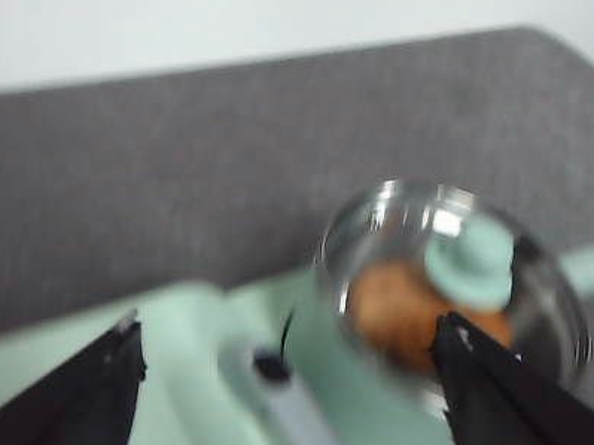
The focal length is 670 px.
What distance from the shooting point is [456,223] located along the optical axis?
0.443 metres

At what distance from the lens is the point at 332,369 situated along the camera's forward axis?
36.2cm

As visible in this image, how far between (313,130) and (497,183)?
0.659 feet

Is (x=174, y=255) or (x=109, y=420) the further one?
(x=174, y=255)

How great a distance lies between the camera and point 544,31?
0.998 m

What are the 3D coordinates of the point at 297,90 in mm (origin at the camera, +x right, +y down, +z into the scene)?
(0, -145, 730)

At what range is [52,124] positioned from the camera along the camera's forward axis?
598 millimetres

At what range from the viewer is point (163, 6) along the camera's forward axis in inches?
25.01

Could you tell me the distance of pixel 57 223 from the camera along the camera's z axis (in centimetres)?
52.2

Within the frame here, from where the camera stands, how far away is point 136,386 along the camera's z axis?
11.9cm

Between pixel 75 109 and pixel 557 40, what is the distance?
71.6cm

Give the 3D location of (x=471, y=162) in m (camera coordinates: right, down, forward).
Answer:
(0.185, -0.064, 0.718)

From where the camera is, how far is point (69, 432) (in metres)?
0.092

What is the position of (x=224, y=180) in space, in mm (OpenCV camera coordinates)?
(-65, -37, 602)

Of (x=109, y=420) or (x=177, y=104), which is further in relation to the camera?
(x=177, y=104)

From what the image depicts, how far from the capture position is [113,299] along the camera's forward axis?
0.488m

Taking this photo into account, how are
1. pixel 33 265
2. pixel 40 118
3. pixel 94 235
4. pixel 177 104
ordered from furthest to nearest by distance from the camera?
pixel 177 104 > pixel 40 118 > pixel 94 235 > pixel 33 265

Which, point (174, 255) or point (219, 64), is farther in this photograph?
point (219, 64)

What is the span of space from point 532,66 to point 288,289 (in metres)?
0.607

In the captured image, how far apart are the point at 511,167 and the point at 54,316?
0.494 m

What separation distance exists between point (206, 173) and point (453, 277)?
302 mm

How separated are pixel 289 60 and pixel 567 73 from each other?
1.343 feet

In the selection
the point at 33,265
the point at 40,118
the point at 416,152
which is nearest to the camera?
the point at 33,265
